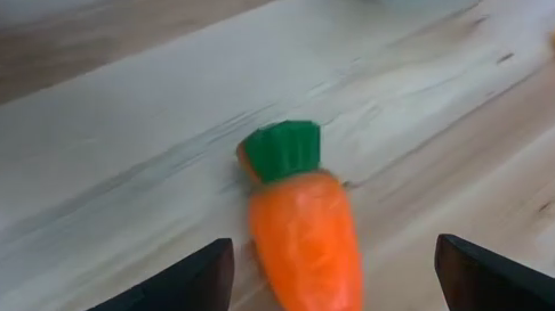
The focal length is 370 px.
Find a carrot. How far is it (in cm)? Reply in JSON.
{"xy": [302, 223], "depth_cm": 13.1}
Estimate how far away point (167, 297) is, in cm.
6.9
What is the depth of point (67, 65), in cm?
15.1
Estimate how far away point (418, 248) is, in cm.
18.1
